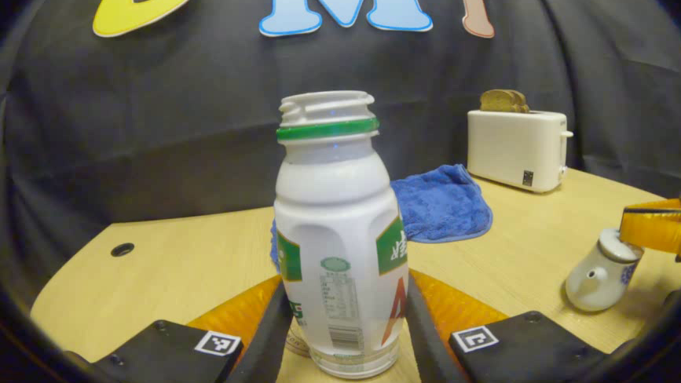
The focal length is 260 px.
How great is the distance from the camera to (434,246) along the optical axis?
0.314 metres

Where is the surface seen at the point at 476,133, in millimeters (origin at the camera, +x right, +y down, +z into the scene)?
(312, -142, 499)

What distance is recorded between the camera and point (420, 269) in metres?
0.273

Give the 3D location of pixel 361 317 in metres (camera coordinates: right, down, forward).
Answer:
(0.009, 0.061, 0.094)

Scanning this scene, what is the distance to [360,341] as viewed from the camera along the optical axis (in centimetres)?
10.0

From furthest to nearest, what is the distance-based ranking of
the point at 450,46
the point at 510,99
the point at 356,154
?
the point at 450,46 > the point at 510,99 > the point at 356,154

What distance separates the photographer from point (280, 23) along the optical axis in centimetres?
37.5

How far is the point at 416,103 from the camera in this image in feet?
1.607

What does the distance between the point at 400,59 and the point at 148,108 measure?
21.52 inches

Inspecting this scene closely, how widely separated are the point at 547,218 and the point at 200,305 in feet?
1.688

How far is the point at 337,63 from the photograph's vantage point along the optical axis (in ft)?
1.405

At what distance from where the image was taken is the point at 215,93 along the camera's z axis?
0.401 m

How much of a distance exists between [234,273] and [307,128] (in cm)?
30.0

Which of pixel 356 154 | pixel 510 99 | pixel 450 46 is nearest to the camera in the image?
pixel 356 154

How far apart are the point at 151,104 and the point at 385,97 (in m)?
0.490

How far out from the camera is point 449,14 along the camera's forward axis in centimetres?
42.9

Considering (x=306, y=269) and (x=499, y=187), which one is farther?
(x=499, y=187)

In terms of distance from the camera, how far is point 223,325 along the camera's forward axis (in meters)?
0.084

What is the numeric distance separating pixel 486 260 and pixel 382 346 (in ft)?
0.708

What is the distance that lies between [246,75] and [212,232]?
342 mm

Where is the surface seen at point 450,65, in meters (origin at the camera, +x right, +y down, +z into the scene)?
(0.260, -0.327, 0.476)

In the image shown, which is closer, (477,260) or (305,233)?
(305,233)

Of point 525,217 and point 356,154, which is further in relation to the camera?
point 525,217
